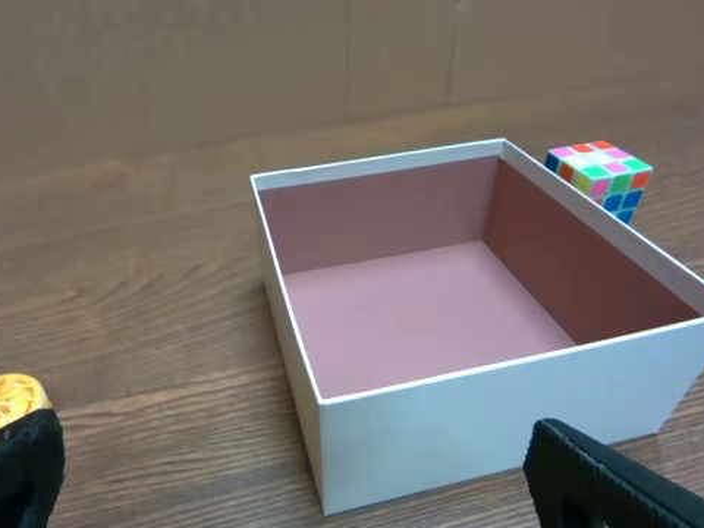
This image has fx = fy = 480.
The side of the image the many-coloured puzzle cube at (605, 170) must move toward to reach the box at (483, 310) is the left.
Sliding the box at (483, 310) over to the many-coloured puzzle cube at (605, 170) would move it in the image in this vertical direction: up.
